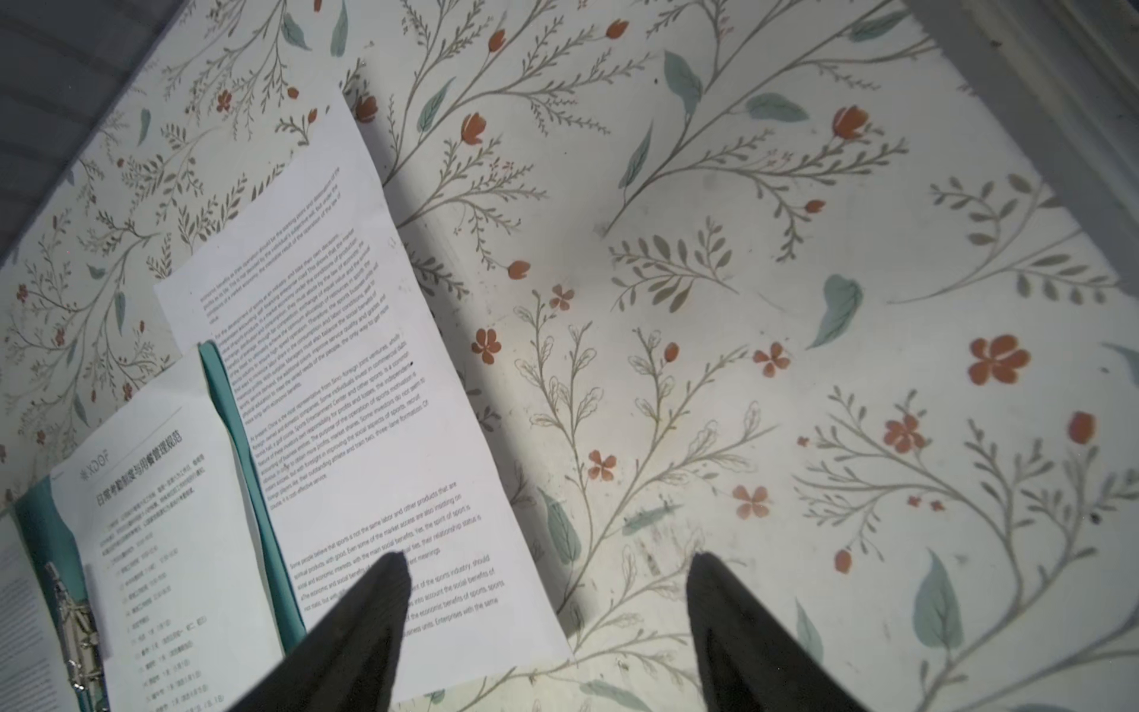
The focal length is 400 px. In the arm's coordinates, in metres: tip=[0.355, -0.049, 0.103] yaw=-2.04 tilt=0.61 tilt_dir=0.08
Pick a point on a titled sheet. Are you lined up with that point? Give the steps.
Titled sheet: at (148, 493)
Where the gripper would land if it went straight down: (615, 475)
Offset right in the picture ~ -0.350 m
Offset up in the picture ~ -0.040 m
Picture right, in the arm's axes = (cos(yaw), sin(yaw)) = (cos(-2.04), sin(-2.04)) = (-0.452, -0.892)
Picture up, in the arm's axes = (-sin(yaw), cos(yaw)) = (0.892, -0.452)
Move = offset right * picture right + offset up * picture up = -0.350 * (-0.452, -0.892) + (-0.040) * (0.892, -0.452) = (0.123, 0.330) m
Goal = tip + move = (0.355, -0.049) + (0.123, 0.330) = (0.478, 0.281) m
Length of the move = sqrt(0.123**2 + 0.330**2) = 0.352 m
Lined up (within 0.02 m)? 0.352 >= 0.02, so no
